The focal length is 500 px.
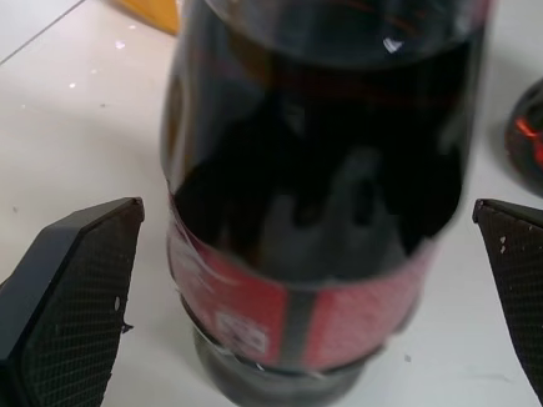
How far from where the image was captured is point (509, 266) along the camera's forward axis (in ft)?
0.297

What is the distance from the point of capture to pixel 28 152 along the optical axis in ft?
0.622

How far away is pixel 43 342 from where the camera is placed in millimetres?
63

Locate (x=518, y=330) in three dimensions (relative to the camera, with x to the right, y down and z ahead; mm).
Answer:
(43, 22, 87)

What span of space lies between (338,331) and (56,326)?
49 millimetres

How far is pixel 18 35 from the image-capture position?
22.1cm

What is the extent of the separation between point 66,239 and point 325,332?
0.047 m

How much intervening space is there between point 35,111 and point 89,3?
0.230ft

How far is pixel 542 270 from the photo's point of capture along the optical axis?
0.080 m

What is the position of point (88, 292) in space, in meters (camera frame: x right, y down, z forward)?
(-0.028, 0.014, 0.075)

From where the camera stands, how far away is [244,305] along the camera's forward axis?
8.6 cm

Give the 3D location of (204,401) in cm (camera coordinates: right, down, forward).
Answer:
(-2.0, 5.8, 14.6)

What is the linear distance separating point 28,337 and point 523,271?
7.8cm

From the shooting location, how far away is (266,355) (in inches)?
3.69

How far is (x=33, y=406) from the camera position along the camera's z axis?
0.200ft

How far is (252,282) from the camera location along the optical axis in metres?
0.083
